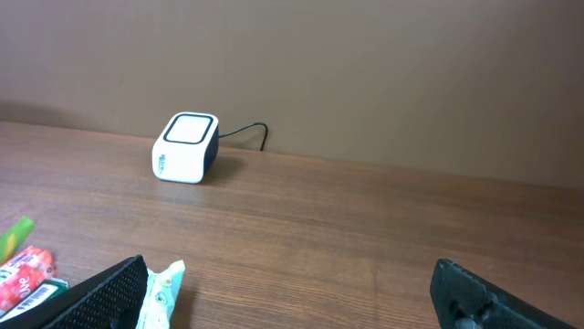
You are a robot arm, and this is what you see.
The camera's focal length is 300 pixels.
Q1. Does pixel (175,269) lie beyond 20cm of the camera?
A1. yes

Q2. Length of the straight line joining pixel (175,269) and pixel (89,139)? No need to be exact. Tell me briefly.
A2. Straight-line distance, pixel (175,269) to pixel (89,139): 50cm.

Q3. What distance separates pixel (157,305) from the camera? No need to be exact. Answer in a sentence.
A3. From the viewpoint of this photo, pixel (157,305) is 25cm away.

Q4. For this image, determine the depth of pixel (455,283). No need to be exact. Answer in a sentence.
A4. From where the picture was taken, pixel (455,283) is about 8cm away.

Q5. Quick one: depth of pixel (14,126)? No need to be exact. Answer in a sentence.
A5. In this image, the depth of pixel (14,126) is roughly 68cm.

Q6. How far from the camera would you say pixel (287,215) is? No need to be exact. Answer in a sentence.
A6. The photo places pixel (287,215) at a depth of 44cm.

Q7. Need depth of pixel (89,139) from the camera. No need to be exact. Answer in a sentence.
A7. The range from the camera to pixel (89,139) is 64cm.

